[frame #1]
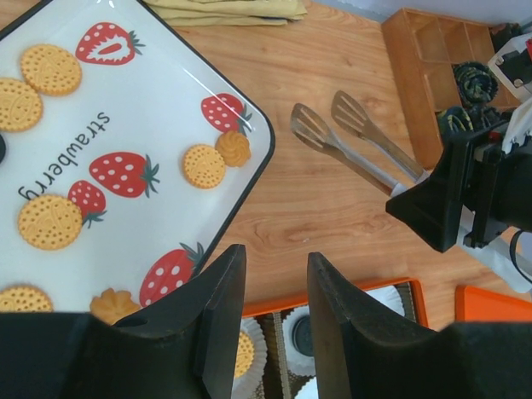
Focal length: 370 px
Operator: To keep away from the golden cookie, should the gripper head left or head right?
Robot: right
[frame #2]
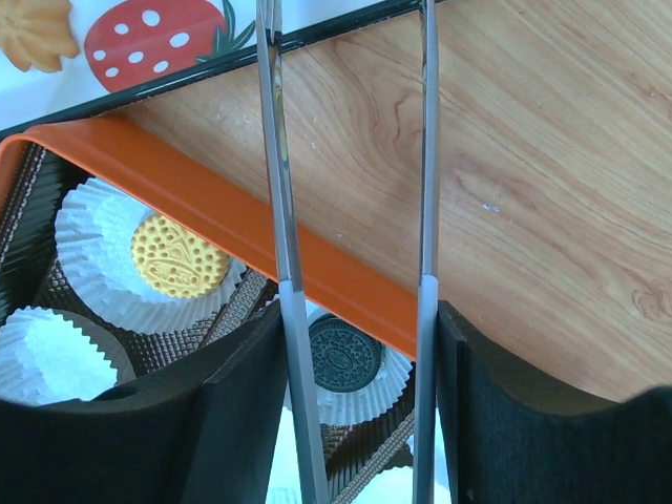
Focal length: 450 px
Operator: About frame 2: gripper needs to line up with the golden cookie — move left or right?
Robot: left
